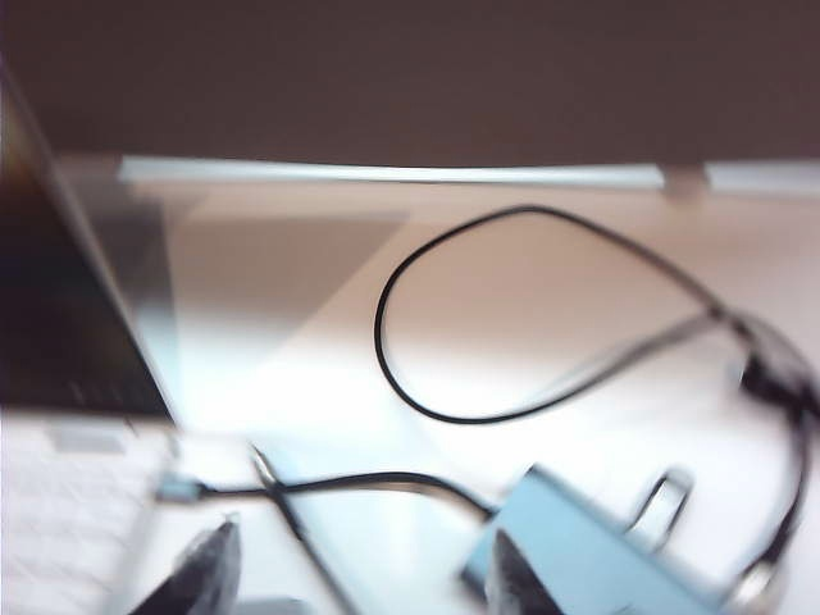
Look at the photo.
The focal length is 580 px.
Forward gap along the gripper's pointing direction between gripper tips and the laptop at (63, 386)? Answer in millimeters.
Roughly 160 millimeters ahead of the tips.

I want to know the distance between the gripper fingertips and the charger plug at (180, 488). Answer in millimeters.
207 millimeters in a straight line.

Is the laptop at (63, 386) leftward or rightward of the gripper?
From what I can see, left.

